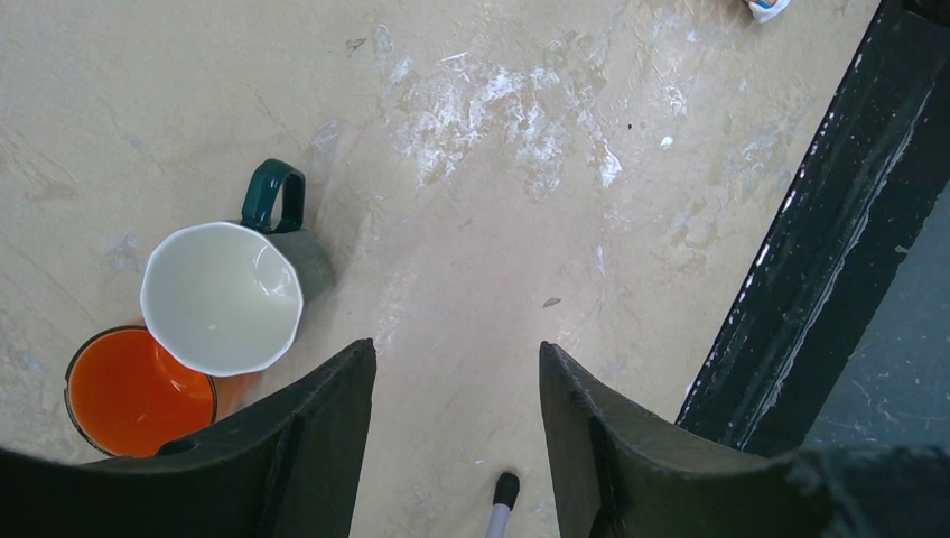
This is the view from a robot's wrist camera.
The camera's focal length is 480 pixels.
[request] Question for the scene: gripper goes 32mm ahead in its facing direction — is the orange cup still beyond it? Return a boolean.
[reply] true
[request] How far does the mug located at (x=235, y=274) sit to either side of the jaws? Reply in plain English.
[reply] 145mm to the left or so.
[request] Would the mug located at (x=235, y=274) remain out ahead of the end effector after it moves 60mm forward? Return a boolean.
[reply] true
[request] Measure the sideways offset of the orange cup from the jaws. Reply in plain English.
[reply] Looks like 225mm to the left.
